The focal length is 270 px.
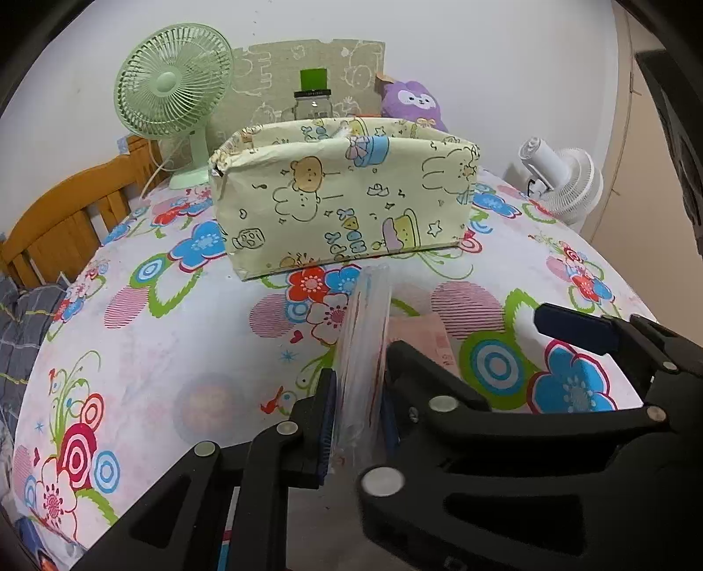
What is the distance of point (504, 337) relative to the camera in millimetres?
161

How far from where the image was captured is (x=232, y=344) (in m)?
0.157

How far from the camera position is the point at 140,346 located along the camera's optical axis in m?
0.150

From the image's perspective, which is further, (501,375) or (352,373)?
(501,375)

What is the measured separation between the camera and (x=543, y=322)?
13.3cm

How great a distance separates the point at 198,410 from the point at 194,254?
16.7cm

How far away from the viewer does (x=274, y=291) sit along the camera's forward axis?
0.190 meters

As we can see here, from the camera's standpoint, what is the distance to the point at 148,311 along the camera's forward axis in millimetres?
175

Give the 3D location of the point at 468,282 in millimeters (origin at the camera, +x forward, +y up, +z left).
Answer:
(199, 19, -90)

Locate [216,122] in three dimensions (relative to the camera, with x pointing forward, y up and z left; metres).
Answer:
(0.456, 0.428, 0.319)

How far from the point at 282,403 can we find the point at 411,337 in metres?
0.080

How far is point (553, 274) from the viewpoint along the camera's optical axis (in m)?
0.211

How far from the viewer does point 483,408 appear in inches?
2.45

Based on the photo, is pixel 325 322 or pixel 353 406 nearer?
pixel 353 406

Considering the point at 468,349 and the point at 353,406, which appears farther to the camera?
the point at 468,349

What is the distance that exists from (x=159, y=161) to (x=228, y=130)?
18.7cm

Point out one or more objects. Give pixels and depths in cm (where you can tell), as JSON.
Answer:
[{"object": "light green desk fan", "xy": [174, 92]}, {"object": "flat soft packet", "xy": [362, 346], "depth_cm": 10.6}, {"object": "flower-patterned bedsheet", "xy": [145, 351], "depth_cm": 14.8}]

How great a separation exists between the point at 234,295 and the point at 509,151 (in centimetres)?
90.4
